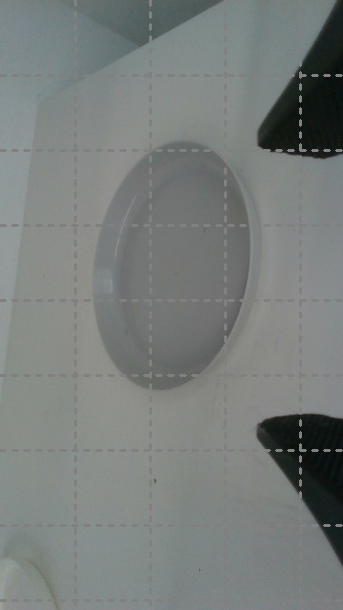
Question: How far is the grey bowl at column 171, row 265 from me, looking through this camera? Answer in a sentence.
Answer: The camera is 33.2 centimeters from the grey bowl at column 171, row 265.

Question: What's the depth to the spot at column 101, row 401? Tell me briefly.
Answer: About 40.2 centimeters from the camera.

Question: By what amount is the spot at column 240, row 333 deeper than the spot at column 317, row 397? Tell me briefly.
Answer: by 4.5 centimeters

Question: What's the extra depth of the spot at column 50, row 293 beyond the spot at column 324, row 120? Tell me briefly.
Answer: About 40.4 centimeters.

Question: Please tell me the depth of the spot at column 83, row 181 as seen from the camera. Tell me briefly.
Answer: Close to 45.8 centimeters.

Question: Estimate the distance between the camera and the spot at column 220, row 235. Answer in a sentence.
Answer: I'd say 29.3 centimeters.

